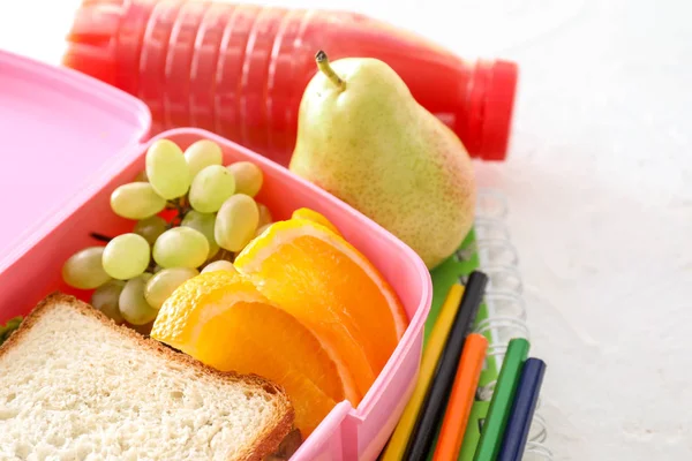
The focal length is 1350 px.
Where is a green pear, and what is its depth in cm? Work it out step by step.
Position in the image: (384, 156)
Edge pixels: (313, 77), (463, 239)
Size in pixels = √((463 - 313)² + (239 - 77)²) = 221 px
Physical size ≈ 8.4 cm
Depth = focal length · physical size / size in pixels = 1350 · 8.4 / 221 = 51.3 cm
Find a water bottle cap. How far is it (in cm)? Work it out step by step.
Position in the image: (494, 106)
Edge pixels: (493, 159), (496, 60)
Size in pixels = √((496 - 493)² + (159 - 60)²) = 99 px
Physical size ≈ 4.2 cm
Depth = focal length · physical size / size in pixels = 1350 · 4.2 / 99 = 57.3 cm
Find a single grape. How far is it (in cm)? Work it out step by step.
Position in the image: (167, 169)
Edge pixels: (158, 140), (177, 197)
Size in pixels = √((177 - 158)² + (197 - 140)²) = 60 px
Physical size ≈ 2.3 cm
Depth = focal length · physical size / size in pixels = 1350 · 2.3 / 60 = 51.7 cm
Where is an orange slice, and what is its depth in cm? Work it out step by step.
Position in the image: (250, 340)
Edge pixels: (172, 294), (343, 398)
Size in pixels = √((343 - 172)² + (398 - 294)²) = 200 px
Physical size ≈ 6.8 cm
Depth = focal length · physical size / size in pixels = 1350 · 6.8 / 200 = 45.9 cm
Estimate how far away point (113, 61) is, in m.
0.58
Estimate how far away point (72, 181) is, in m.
0.54
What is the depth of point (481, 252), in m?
0.56
